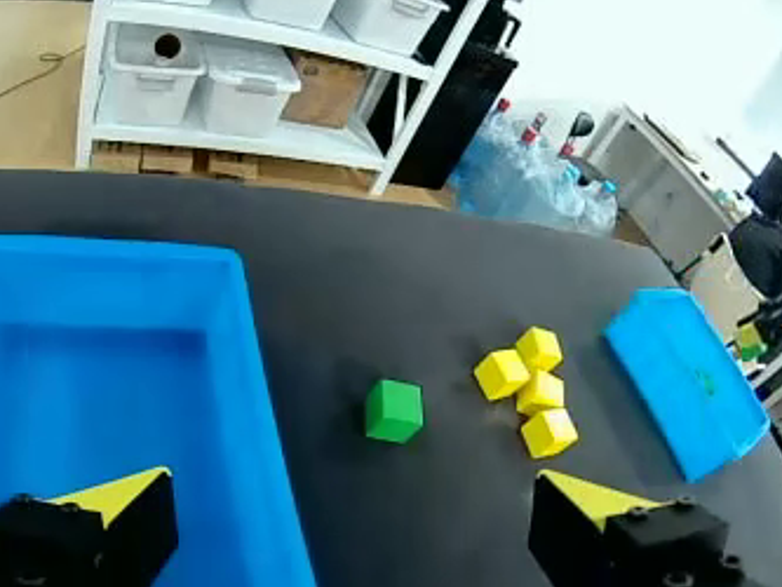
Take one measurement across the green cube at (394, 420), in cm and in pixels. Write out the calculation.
True span ≈ 4.2 cm
Opposite edges: (394, 381), (394, 442)
Span in pixels = 442 - 381 = 61 px
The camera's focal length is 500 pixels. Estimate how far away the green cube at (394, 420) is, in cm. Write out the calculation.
Depth = focal length × true span / span in pixels = 500 × 4.2 / 61 = 34.4 cm
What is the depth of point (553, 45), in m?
2.018
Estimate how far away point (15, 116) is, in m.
1.388
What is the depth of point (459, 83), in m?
1.709
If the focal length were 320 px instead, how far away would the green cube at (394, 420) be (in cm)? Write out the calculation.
Depth = focal length × true span / span in pixels = 320 × 4.2 / 61 = 22.0 cm
